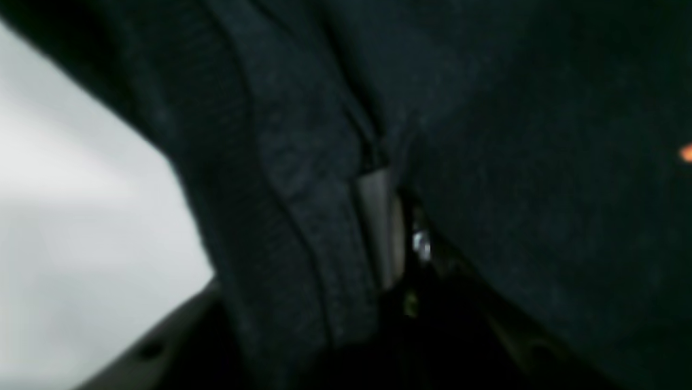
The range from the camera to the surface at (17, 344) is 12.8 cm.
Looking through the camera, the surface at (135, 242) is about 11.9 cm away.
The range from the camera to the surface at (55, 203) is 11.7 cm.
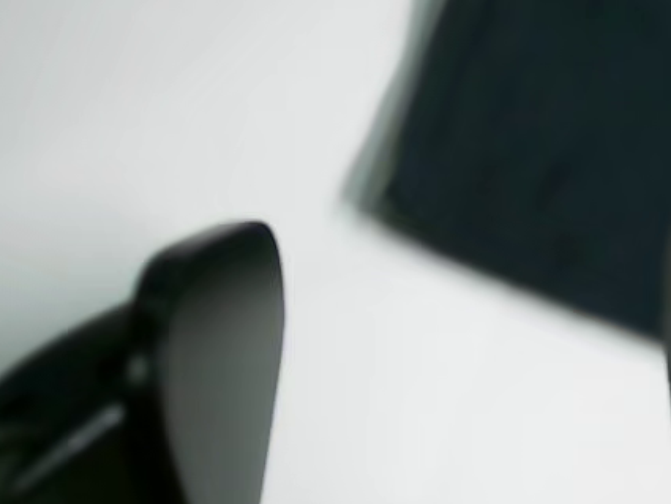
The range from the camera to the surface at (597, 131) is 22.7 cm.
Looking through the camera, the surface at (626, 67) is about 24.1 cm away.
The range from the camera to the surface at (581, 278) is 20.4 cm.
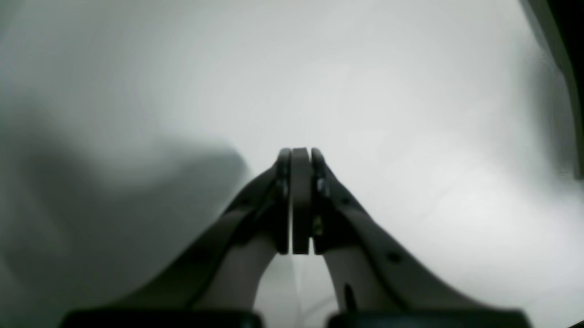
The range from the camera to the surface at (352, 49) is 16.8 cm.
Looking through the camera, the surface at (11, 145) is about 18.7 cm away.
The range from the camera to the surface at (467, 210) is 15.5 cm.
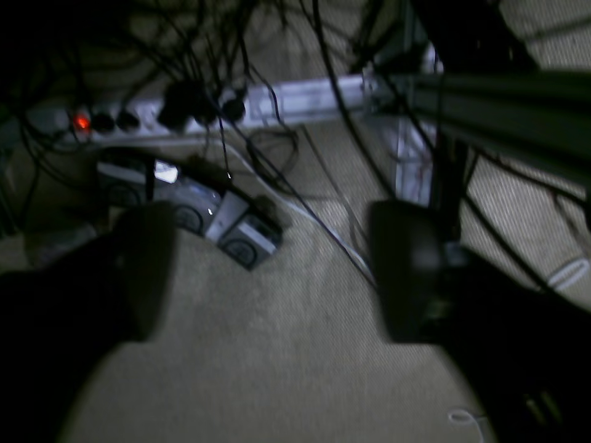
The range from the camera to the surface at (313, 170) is 59.9 cm.
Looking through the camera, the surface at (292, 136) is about 57.8 cm away.
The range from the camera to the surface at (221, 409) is 85.6 cm.
